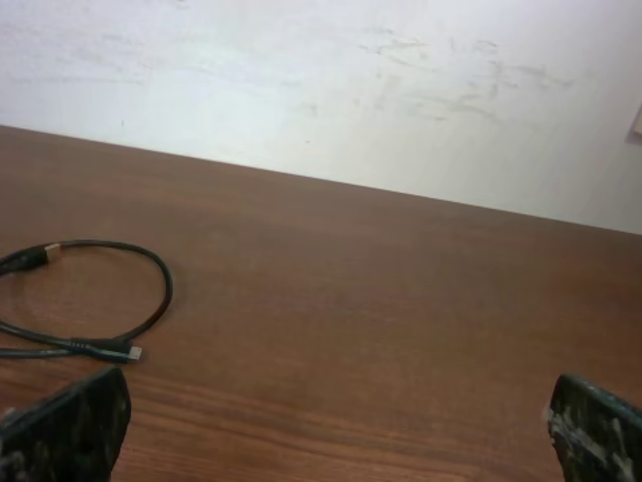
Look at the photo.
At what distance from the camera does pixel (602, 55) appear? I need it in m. It's about 0.503 meters away.
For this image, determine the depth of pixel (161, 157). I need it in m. I'd estimate 0.629 meters.
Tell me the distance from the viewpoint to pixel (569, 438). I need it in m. Estimated at 0.086 meters.
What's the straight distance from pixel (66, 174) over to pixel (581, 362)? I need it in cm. Roughly 59.9 centimeters in a straight line.
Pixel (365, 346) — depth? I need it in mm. 351 millimeters or so.
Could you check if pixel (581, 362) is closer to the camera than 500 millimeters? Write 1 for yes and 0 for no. 1
